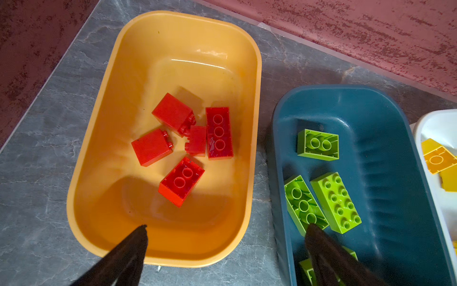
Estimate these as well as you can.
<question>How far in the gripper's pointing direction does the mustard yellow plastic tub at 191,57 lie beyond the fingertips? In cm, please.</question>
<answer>20.6 cm in the pointing direction.</answer>
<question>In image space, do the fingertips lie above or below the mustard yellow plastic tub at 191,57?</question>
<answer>In the 2D image, the fingertips are below the mustard yellow plastic tub at 191,57.</answer>
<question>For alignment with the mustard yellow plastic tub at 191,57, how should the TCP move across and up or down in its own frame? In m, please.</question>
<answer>To line the gripper up with the mustard yellow plastic tub at 191,57 in its own frame, it should move 0.050 m to the left and 0.086 m up.</answer>
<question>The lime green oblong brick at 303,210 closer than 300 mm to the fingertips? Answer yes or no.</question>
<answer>Yes.</answer>
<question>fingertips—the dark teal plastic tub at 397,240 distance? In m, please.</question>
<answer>Around 0.238 m to the dark teal plastic tub at 397,240.</answer>
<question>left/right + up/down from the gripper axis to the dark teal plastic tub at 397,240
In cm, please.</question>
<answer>The alignment correction needed for the dark teal plastic tub at 397,240 in gripper coordinates is 20.8 cm to the right and 9.9 cm down.</answer>
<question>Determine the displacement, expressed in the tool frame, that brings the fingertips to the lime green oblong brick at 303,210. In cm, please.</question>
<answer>Measured from the fingertips in the tool frame, the lime green oblong brick at 303,210 lies 9.6 cm to the right, 7.1 cm down and 7.9 cm forward.</answer>
